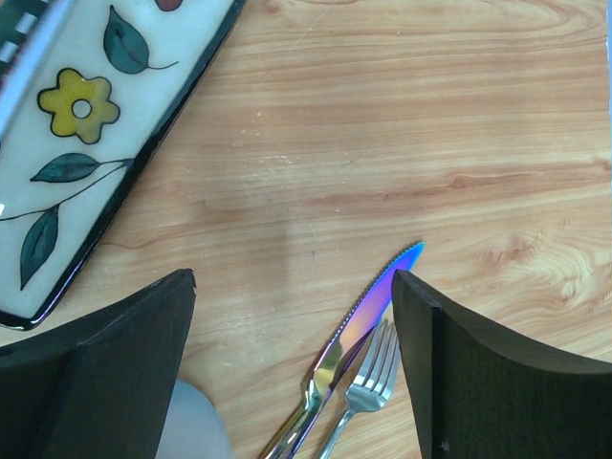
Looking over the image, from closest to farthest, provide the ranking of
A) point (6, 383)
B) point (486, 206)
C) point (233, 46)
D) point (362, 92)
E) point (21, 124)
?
1. point (6, 383)
2. point (21, 124)
3. point (233, 46)
4. point (362, 92)
5. point (486, 206)

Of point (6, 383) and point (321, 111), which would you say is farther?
point (321, 111)

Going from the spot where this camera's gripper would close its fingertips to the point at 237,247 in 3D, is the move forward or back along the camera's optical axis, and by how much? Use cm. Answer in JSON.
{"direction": "forward", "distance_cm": 8.0}

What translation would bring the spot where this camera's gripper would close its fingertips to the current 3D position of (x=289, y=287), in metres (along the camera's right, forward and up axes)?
(-0.005, 0.091, -0.015)

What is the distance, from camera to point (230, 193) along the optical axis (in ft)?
0.74

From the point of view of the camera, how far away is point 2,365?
0.207 feet

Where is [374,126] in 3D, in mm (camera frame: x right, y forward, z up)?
(42, 250, 63)

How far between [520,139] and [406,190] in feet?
0.32

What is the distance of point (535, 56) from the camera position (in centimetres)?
28.5

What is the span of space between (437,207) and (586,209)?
0.14m

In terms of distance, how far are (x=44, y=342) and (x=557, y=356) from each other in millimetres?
98

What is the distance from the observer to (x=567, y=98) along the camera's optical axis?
0.30 m

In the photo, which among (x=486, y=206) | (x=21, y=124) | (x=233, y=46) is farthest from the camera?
(x=486, y=206)

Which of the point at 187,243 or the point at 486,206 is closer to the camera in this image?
the point at 187,243

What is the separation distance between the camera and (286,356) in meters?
0.24

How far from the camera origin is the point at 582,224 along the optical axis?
1.019 ft

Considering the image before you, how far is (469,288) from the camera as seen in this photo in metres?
0.28

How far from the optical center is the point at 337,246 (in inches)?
9.77

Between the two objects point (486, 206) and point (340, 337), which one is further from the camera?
point (486, 206)

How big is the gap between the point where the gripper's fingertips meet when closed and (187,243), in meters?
0.09

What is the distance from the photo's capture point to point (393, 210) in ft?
0.85

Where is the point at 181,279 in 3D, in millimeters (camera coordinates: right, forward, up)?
(-41, 135, -16)

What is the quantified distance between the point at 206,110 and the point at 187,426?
161 mm

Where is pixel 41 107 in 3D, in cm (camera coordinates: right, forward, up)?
(-11.9, 18.3, 5.5)

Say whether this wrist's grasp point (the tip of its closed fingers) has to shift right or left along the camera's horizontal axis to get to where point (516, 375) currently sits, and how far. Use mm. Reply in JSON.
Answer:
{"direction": "right", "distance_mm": 37}

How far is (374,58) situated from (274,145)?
0.271ft
